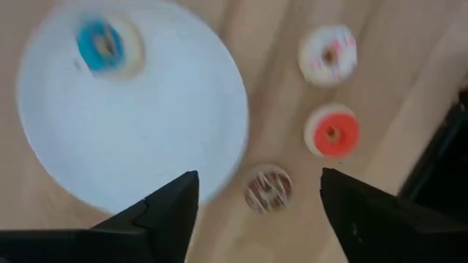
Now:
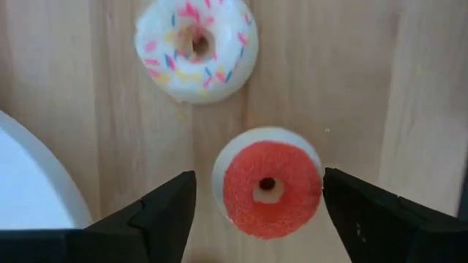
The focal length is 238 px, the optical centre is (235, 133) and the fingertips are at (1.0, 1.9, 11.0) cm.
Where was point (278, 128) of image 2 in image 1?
[346, 106]
